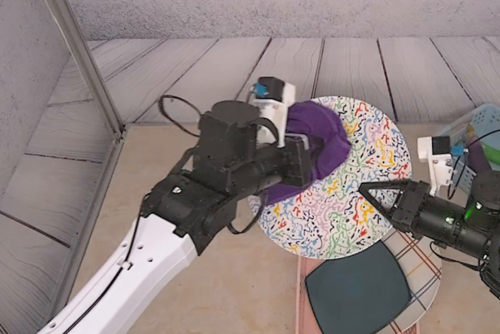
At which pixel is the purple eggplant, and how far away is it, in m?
(476, 158), 1.142 m
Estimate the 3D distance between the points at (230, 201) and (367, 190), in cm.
23.4
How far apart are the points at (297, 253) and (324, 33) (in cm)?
57.6
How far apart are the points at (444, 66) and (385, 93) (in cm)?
15.6
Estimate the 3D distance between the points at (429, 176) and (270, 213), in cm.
24.3
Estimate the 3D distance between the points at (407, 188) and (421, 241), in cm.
27.8
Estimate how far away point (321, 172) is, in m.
0.700
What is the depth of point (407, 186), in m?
0.656
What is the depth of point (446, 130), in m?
1.119
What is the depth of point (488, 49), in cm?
110.3
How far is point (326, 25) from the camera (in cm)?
105.6
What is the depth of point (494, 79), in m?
1.173
